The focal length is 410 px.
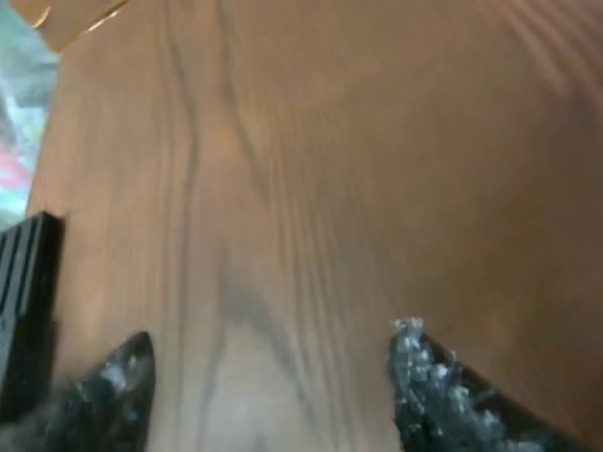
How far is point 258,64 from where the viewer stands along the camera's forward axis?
0.361 m

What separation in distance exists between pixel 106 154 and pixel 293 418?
313mm

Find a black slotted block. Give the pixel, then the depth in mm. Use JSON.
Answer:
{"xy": [8, 307], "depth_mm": 302}

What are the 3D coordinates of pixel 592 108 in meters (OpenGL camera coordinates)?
(0.152, 0.062, -0.229)

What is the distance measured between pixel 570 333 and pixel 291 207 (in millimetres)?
160

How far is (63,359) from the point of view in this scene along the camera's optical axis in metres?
0.284

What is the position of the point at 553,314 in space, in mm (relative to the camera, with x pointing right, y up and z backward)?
(110, -39, -189)

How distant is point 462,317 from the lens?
20.2 cm

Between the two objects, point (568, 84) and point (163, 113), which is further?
point (163, 113)

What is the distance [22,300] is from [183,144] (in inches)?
7.22

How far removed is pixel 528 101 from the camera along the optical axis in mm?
245

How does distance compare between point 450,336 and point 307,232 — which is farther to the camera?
point 307,232

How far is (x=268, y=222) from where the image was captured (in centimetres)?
27.2

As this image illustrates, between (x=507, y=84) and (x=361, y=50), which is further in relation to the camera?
(x=361, y=50)

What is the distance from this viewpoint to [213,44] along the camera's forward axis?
407 millimetres

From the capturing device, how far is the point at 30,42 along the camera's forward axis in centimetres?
64.2

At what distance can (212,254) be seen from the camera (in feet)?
0.910

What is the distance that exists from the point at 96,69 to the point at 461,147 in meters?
0.454
